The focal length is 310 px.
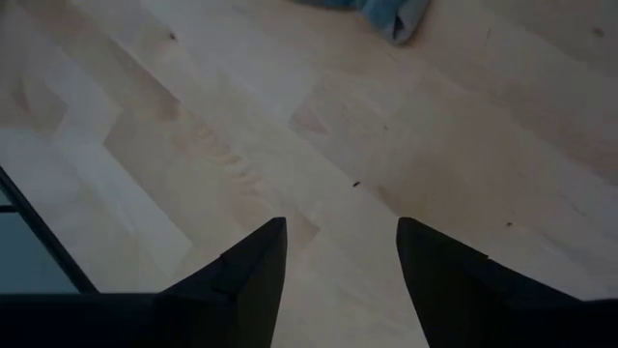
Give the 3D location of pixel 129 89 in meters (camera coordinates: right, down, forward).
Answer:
(-0.166, -0.078, 0.284)

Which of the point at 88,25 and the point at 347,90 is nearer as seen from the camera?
the point at 347,90

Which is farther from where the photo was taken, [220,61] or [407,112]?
[220,61]

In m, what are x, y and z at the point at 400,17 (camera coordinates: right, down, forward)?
(0.054, -0.095, 0.187)

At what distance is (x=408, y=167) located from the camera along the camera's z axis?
0.202 metres

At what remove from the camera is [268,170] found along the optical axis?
0.237 meters

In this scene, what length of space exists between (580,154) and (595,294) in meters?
0.077

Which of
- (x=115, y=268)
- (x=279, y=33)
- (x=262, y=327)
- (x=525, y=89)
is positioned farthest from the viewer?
(x=115, y=268)

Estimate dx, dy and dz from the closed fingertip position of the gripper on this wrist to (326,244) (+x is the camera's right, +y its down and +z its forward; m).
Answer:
(0.000, 0.030, 0.113)

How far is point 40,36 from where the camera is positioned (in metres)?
0.326

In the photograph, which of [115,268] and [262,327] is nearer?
[262,327]

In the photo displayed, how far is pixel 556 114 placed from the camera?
17.3 centimetres

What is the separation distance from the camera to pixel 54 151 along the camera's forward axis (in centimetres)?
32.4

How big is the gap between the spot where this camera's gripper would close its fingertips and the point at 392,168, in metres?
0.108

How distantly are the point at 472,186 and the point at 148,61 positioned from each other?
0.913 feet

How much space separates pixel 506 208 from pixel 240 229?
18.3 cm

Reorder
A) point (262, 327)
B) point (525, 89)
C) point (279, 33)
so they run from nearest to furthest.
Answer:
point (262, 327), point (525, 89), point (279, 33)

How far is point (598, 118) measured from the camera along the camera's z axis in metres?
0.167

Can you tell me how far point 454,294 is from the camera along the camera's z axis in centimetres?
7.0

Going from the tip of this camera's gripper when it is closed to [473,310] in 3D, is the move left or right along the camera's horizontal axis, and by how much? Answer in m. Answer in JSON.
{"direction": "right", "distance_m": 0.022}

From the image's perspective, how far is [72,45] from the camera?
30.9 centimetres

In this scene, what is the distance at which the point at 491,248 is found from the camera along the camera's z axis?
0.612 ft

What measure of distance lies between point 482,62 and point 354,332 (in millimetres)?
193

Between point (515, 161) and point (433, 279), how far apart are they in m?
0.138

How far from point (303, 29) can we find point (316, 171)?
0.335 feet

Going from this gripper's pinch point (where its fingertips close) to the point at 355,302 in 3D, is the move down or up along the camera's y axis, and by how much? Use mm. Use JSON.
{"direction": "down", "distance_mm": 69}

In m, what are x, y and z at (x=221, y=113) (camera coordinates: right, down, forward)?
(-0.072, -0.049, 0.250)
